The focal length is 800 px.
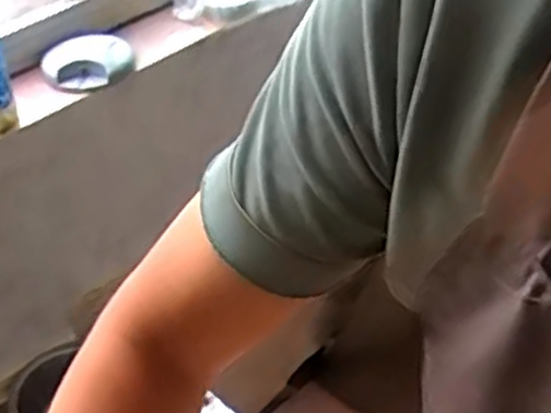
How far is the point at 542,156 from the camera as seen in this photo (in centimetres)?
27.7

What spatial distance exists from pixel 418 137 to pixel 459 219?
0.112 feet

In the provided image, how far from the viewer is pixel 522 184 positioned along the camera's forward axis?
0.935ft

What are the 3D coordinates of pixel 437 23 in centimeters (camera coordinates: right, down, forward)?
(5.4, -6.2, 29.3)

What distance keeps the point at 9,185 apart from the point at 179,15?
0.354m

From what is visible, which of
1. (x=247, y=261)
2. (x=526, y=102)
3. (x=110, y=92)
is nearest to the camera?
(x=526, y=102)

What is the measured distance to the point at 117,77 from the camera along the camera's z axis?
100.9 cm

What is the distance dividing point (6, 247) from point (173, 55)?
1.093ft

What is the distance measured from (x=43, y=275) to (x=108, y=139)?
201 mm

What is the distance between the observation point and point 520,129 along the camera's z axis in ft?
0.916

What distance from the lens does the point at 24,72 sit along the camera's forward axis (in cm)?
100.7

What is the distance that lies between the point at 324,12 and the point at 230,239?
0.112 metres

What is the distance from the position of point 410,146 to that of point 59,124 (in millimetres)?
728

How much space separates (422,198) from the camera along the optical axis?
31.7cm

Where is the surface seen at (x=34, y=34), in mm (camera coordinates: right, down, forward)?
(-306, -219, 1006)

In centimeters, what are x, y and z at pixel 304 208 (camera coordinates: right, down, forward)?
(1.2, 0.1, 35.8)

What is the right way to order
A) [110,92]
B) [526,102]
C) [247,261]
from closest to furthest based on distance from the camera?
[526,102] < [247,261] < [110,92]

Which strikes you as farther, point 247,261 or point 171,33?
point 171,33

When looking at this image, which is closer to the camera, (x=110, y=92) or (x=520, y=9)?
(x=520, y=9)

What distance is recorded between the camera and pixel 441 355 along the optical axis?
0.350 meters

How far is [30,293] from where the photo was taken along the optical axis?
1.027 metres

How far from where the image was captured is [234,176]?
15.01 inches
